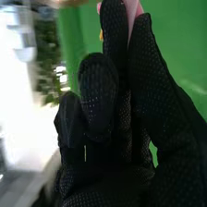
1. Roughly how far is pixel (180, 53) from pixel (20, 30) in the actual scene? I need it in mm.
approximately 2889 millimetres
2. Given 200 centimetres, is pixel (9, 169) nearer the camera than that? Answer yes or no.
no
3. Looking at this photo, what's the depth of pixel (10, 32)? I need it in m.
approximately 2.244 metres
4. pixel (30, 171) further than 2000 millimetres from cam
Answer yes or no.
yes
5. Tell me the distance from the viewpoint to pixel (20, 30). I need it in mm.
approximately 2231 millimetres
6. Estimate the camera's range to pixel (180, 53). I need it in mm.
approximately 1010 millimetres
